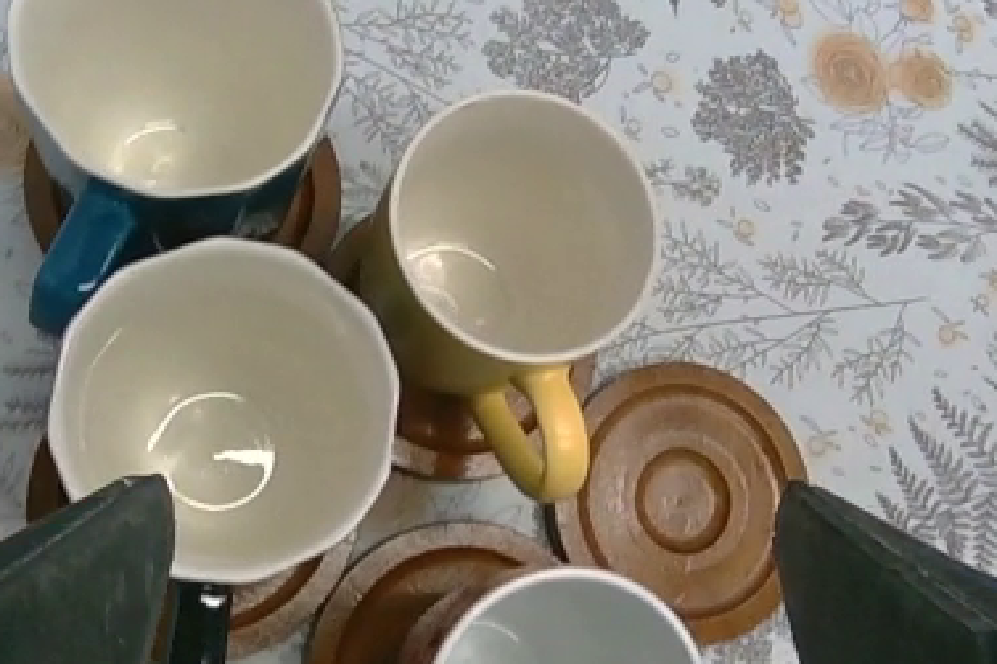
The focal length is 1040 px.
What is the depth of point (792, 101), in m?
0.46
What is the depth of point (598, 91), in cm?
43.4
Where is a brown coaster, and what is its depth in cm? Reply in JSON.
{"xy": [419, 567], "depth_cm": 36.7}
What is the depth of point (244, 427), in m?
0.34
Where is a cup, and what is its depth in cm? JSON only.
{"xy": [514, 226], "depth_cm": 34.0}
